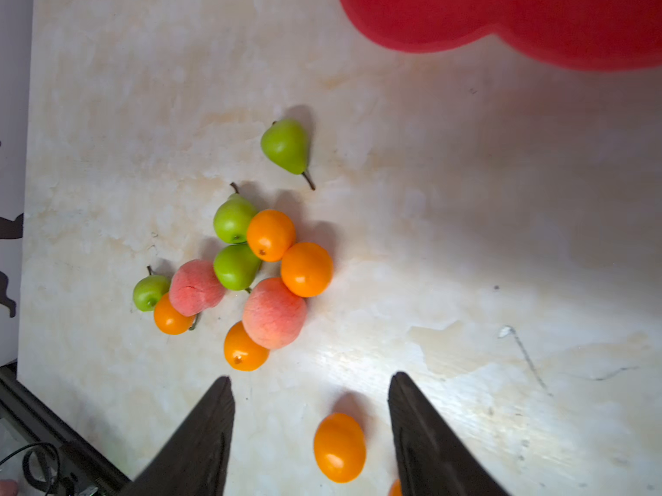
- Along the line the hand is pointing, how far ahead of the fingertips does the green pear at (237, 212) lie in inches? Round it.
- About 5 inches.
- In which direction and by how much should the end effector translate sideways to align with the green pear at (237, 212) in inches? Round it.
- Left 2 inches.
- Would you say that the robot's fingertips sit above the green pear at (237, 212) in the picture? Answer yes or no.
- No.
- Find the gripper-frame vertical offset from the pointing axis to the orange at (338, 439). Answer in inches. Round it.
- Down 4 inches.
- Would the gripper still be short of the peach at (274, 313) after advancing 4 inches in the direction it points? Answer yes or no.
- No.
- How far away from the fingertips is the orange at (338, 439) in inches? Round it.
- About 4 inches.
